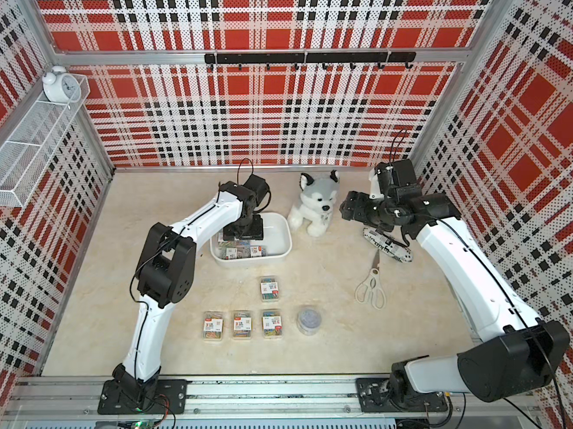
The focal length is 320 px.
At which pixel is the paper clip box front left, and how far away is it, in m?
(242, 320), 0.847 m
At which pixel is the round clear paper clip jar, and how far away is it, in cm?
(308, 320), 84.2 cm
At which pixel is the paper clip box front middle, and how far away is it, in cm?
(214, 320), 84.3 cm
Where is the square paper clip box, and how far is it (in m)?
(272, 321), 0.844 m
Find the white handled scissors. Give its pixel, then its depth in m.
(373, 287), 0.923 m
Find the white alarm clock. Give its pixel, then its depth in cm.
(59, 86), 81.0 cm
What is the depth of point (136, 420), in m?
0.720
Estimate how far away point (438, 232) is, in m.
0.501
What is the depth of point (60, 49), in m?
0.899
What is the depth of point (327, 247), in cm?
102.9
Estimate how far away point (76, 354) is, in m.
0.822
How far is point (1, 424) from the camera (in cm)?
72.4
